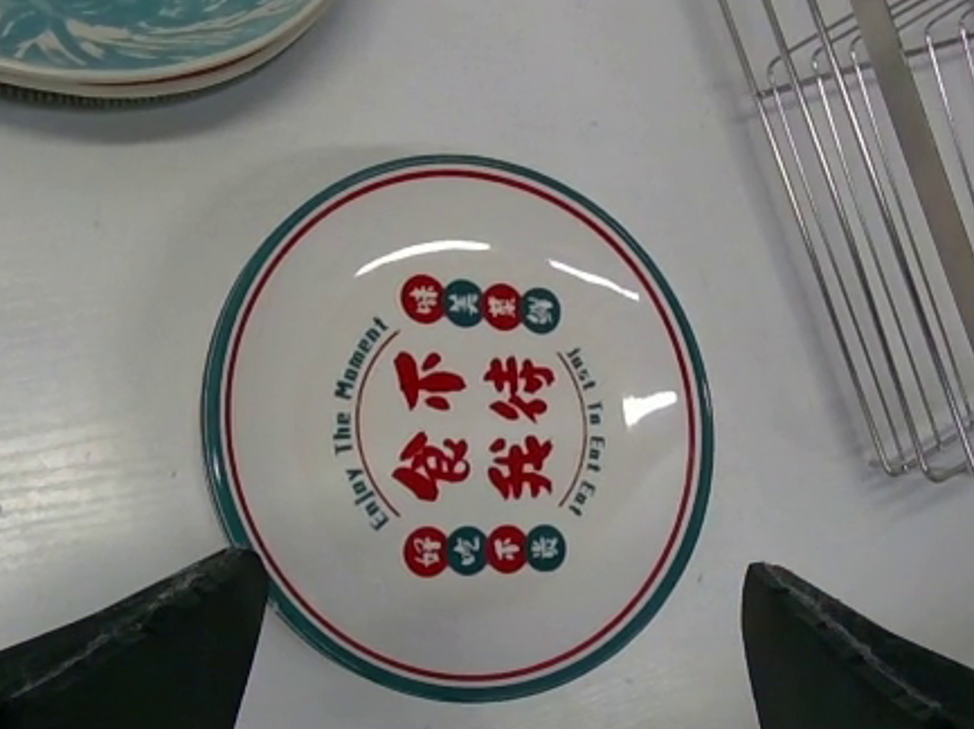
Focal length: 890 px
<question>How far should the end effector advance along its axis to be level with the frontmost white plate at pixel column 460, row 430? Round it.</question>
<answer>0.15m</answer>
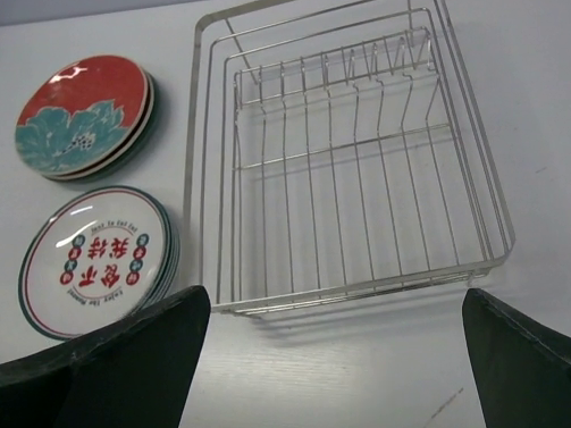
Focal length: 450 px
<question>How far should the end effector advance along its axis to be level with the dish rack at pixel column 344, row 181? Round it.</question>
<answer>0.33m</answer>
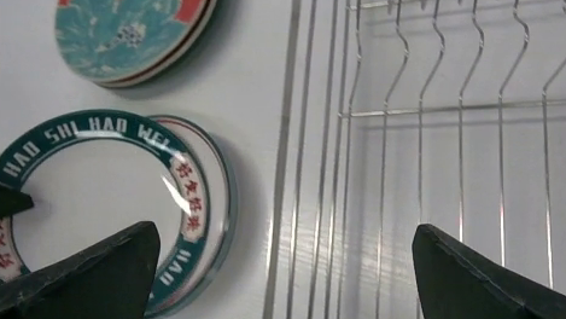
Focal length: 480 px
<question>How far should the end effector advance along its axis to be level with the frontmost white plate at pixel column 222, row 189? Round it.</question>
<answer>0.18m</answer>
